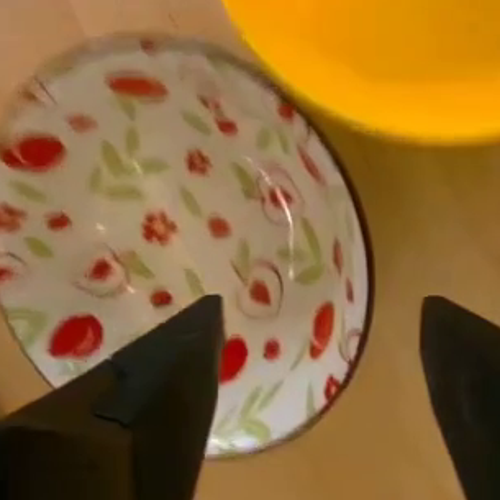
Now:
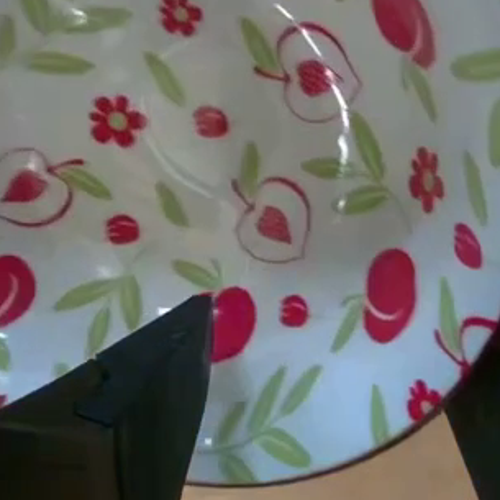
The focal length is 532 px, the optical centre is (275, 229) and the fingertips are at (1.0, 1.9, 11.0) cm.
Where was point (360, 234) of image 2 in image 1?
[312, 296]
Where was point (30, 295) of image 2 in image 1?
[99, 339]
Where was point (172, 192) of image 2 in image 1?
[194, 273]
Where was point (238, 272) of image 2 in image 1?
[237, 326]
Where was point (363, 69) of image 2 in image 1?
[303, 193]
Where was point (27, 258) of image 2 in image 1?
[98, 316]
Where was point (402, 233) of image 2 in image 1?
[330, 291]
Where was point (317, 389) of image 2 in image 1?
[279, 393]
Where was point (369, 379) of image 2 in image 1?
[307, 381]
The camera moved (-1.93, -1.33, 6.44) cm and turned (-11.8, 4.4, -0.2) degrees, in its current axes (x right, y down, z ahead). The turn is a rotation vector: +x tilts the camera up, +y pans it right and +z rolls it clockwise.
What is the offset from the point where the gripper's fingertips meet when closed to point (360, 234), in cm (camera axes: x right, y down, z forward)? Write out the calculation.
Same point in image 1: (312, 296)
Lens distortion: small
Without the rotation = (312, 296) rotated by (11.8, -4.4, 0.2) degrees = (271, 186)
Disparity in x = 271 − 360 = -89 px
Pixels from centre = 271 − 275 = -4 px
Depth = (focal length × move right − pixels from centre × move ahead) / disparity = (532 × (-1.93) − (-4) × 6.44) / (-89) = (-1026.76 − (-25.76)) / (-89) = -1001 / (-89) = 11.2 cm
Right of the camera = (x − centre x) × depth / focal length = (360 − 275) × 11.2 / 532 = 1.8 cm
Down from the camera = (y − centre y) × depth / focal length = (234 − 229) × 11.2 / 532 = 0.1 cm
Offset = (right, down, depth) − fingertips = (1.8, 0.1, 11.2) − (1.0, 1.9, 11.0) = (0.8, -1.8, 0.2) cm
If I closed now, would that point be between the fingertips? maybe
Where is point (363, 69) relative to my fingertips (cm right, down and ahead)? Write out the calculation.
Same point in image 1: (303, 193)
Lens distortion: small
Without the rotation = (303, 193) rotated by (11.8, -4.4, 0.2) degrees = (263, 80)
Disparity in x = 263 − 363 = -100 px
Pixels from centre = 263 − 275 = -12 px
Depth = (focal length × move right − pixels from centre × move ahead) / disparity = (532 × (-1.93) − (-12) × 6.44) / (-100) = (-1026.76 − (-77.28)) / (-100) = -949.48 / (-100) = 9.5 cm
Right of the camera = (x − centre x) × depth / focal length = (363 − 275) × 9.5 / 532 = 1.6 cm
Down from the camera = (y − centre y) × depth / focal length = (69 − 229) × 9.5 / 532 = -2.9 cm
Offset = (right, down, depth) − fingertips = (1.6, -2.9, 9.5) − (1.0, 1.9, 11.0) = (0.6, -4.8, -1.5) cm
If I closed now, would that point be between the fingertips? no
